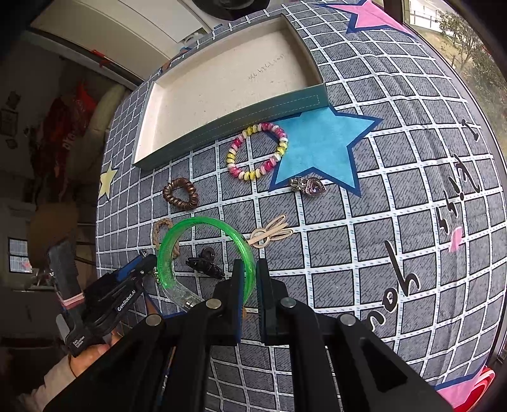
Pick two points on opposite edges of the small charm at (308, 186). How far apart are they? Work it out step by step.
True size ~ 3.3 cm
Edge pixels: (289, 185), (325, 187)
Size in the image = sqrt((325 - 289)**2 + (187 - 185)**2) = 36 px
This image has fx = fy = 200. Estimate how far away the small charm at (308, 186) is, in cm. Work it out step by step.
Distance = focal length * true size / size in the image = 200 * 3.3 / 36 = 18.3 cm
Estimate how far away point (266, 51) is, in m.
0.212
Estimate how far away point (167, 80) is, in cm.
30.1
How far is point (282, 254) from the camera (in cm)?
17.6
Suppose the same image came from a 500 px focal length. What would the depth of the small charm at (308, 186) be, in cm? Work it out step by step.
Distance = focal length * true size / size in the image = 500 * 3.3 / 36 = 45.8 cm
